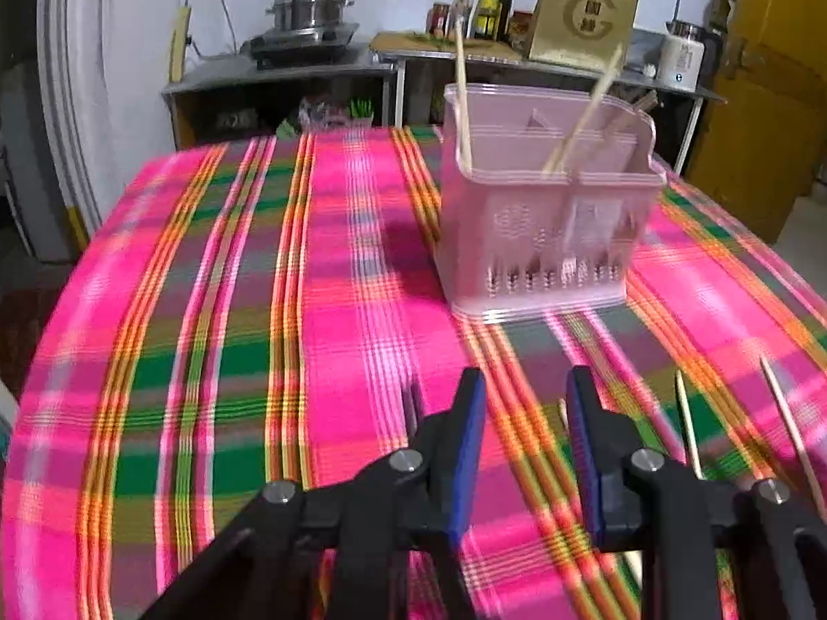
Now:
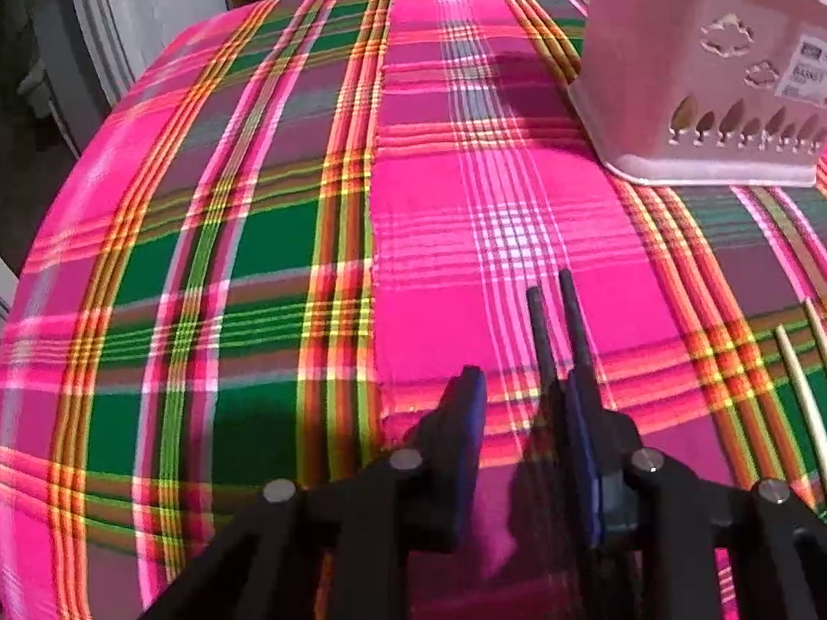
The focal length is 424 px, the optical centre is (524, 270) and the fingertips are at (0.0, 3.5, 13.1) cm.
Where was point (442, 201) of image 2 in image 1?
[345, 336]
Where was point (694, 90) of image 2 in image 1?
[498, 254]
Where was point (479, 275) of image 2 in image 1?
[367, 384]
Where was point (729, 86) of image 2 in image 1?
[524, 248]
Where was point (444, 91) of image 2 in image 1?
[349, 256]
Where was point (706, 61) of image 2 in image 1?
[501, 237]
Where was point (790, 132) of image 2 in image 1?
[586, 268]
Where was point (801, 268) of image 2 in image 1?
[592, 365]
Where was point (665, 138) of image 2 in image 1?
[485, 289]
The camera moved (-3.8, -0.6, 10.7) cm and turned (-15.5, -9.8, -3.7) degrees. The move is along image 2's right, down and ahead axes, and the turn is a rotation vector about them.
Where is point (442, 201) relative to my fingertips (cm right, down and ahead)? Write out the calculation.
Match in image 1: (345, 336)
Lens distortion: too large to triangulate
Depth by eye ≈ 17.1 cm
Right of the camera = (x − centre x) × depth / focal length = (442 − 524) × 17.1 / 424 = -3.3 cm
Down from the camera = (y − centre y) × depth / focal length = (201 − 270) × 17.1 / 424 = -2.8 cm
From the fingertips = (right, down, depth) − fingertips = (-3.3, -2.8, 17.1) − (0.0, 3.5, 13.1) = (-3.3, -6.3, 4.0) cm
Between the fingers? no
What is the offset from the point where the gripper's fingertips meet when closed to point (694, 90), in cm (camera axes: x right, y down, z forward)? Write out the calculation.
Match in image 1: (498, 254)
Lens distortion: too large to triangulate
Depth by eye ≈ 15.4 cm
Right of the camera ≈ 7.1 cm
Down from the camera ≈ -7.5 cm
From the fingertips = (right, down, depth) − fingertips = (7.1, -7.5, 15.4) − (0.0, 3.5, 13.1) = (7.1, -11.0, 2.3) cm
Between the fingers? no
